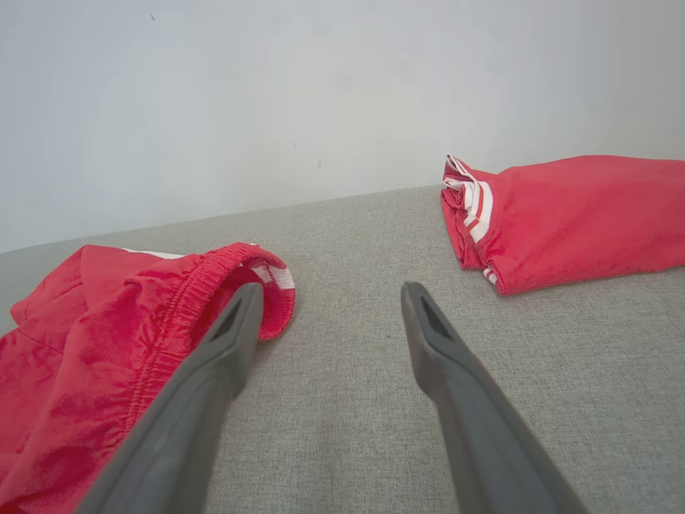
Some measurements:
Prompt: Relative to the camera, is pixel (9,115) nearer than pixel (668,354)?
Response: No.

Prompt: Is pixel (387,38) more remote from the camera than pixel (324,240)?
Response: Yes.

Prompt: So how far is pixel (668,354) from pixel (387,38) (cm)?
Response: 44.3

